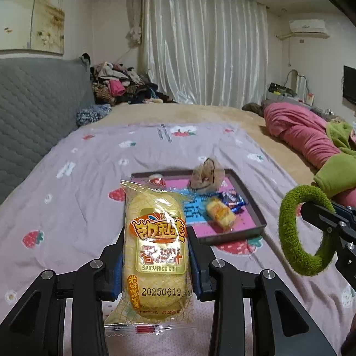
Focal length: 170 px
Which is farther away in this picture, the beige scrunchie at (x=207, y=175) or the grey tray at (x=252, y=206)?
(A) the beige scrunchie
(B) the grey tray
(A)
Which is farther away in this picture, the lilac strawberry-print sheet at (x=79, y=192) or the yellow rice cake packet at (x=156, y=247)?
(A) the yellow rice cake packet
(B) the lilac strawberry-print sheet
(B)
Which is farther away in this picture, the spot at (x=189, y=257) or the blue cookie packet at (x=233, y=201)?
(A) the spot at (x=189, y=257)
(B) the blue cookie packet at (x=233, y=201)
(B)
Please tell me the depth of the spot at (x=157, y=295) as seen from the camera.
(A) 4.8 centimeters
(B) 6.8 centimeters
(B)
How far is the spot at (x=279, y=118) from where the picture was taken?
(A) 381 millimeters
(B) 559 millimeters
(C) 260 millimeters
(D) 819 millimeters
(D)
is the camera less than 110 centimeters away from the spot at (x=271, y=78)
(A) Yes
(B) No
(B)
